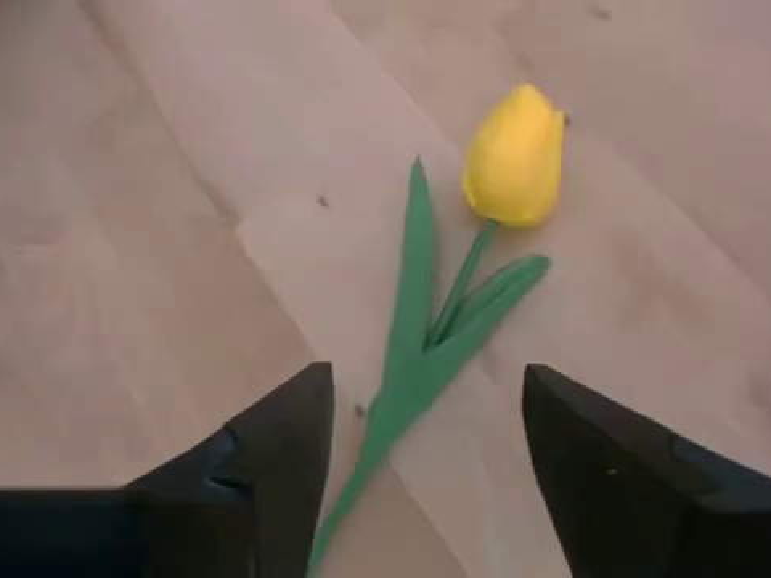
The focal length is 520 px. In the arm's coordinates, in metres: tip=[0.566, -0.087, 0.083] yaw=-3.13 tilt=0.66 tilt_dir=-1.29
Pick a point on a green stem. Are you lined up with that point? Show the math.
Green stem: at (405, 378)
Spot straight below the gripper: (459, 404)
Error right in the picture ≈ -0.018 m
Error up in the picture ≈ 0.008 m
Picture right, in the arm's axes = (cos(yaw), sin(yaw)) = (cos(-3.13), sin(-3.13)) = (-1.000, -0.012)
Picture up, in the arm's axes = (-sin(yaw), cos(yaw)) = (0.012, -1.000)
Move = error right × picture right + error up × picture up = -0.018 × (-1.000, -0.012) + 0.008 × (0.012, -1.000) = (0.018, -0.008) m
Target = tip + move = (0.566, -0.087) + (0.018, -0.008) = (0.584, -0.095) m
Distance to move = √(0.018² + (-0.008)²) = 0.01970 m
Lined up (within 0.02 m)? 0.01970 < 0.02, so yes
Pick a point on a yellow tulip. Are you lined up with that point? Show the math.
Yellow tulip: at (516, 156)
Spot straight below the gripper: (459, 404)
Error right in the picture ≈ 0.024 m
Error up in the picture ≈ 0.079 m
Picture right, in the arm's axes = (cos(yaw), sin(yaw)) = (cos(-3.13), sin(-3.13)) = (-1.000, -0.012)
Picture up, in the arm's axes = (-sin(yaw), cos(yaw)) = (0.012, -1.000)
Move = error right × picture right + error up × picture up = 0.024 × (-1.000, -0.012) + 0.079 × (0.012, -1.000) = (-0.023, -0.079) m
Target = tip + move = (0.566, -0.087) + (-0.023, -0.079) = (0.543, -0.166) m
Distance to move = √((-0.023)² + (-0.079)²) = 0.082 m
Lined up (within 0.02 m)? 0.082 ≥ 0.02, so no
